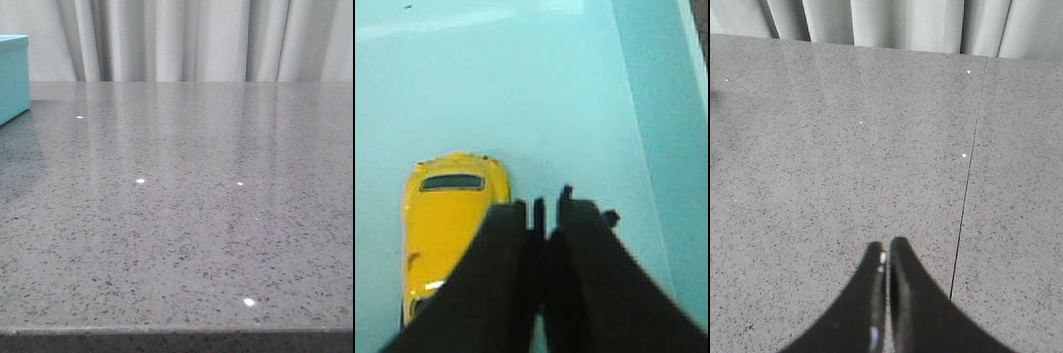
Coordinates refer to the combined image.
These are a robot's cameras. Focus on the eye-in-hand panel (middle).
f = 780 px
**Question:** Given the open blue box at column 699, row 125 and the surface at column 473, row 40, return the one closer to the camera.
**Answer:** open blue box at column 699, row 125

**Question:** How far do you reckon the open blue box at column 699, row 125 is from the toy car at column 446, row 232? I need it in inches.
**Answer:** 4.3

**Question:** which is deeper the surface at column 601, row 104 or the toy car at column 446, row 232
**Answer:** surface at column 601, row 104

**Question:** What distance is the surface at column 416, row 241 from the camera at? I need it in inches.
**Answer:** 12.6

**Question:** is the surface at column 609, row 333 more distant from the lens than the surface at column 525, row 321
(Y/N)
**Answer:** N

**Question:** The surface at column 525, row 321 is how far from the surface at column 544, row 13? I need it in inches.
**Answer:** 11.8

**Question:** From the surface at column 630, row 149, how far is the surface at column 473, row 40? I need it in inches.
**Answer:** 3.7

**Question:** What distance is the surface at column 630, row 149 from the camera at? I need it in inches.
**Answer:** 14.5

